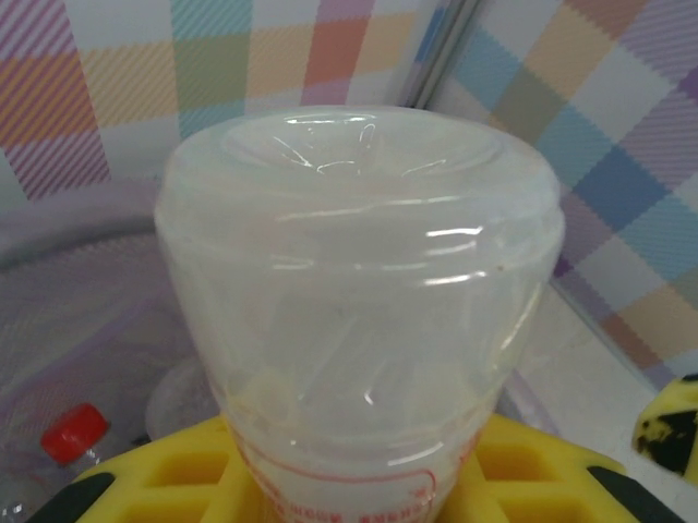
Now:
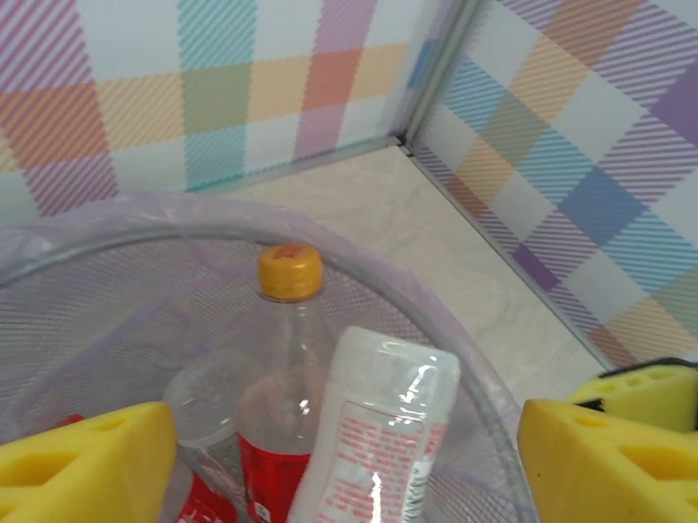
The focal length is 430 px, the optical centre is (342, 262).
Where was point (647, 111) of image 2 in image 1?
[675, 87]
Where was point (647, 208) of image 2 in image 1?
[669, 191]
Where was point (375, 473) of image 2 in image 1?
moved
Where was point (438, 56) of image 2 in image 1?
[450, 26]
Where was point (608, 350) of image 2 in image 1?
[619, 338]
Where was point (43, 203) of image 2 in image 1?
[28, 185]
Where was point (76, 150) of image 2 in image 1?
[62, 127]
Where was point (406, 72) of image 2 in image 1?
[414, 44]
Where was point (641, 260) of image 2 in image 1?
[660, 247]
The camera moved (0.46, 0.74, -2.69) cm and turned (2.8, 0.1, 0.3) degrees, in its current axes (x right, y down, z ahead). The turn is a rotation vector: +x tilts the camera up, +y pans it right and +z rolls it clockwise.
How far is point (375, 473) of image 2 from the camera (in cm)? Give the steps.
Match in image 1: it moved, so can't triangulate
Depth by eye ≈ 16.6 cm
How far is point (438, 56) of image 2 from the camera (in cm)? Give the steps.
Match in image 1: (450, 26)
Lens distortion: small
Without the rotation = (450, 26) rotated by (-2.8, -0.1, -0.3) degrees = (445, 52)
Disparity in x = 445 − 438 = 7 px, too small to triangulate
Depth by eye ≈ 68.7 cm
